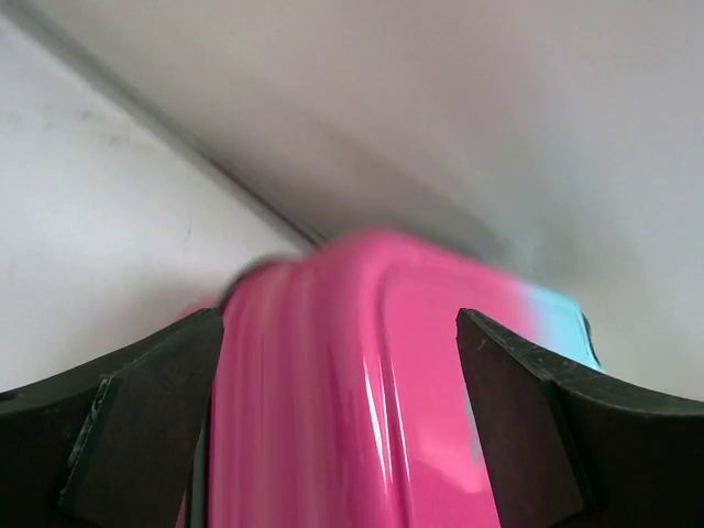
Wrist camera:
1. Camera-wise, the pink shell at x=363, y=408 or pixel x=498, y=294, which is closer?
the pink shell at x=363, y=408
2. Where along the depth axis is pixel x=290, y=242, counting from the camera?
480 mm
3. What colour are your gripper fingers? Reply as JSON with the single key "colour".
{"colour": "black"}
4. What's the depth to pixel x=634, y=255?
451 mm
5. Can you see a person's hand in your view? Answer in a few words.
No, no hand visible
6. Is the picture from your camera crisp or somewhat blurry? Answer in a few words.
Somewhat blurry
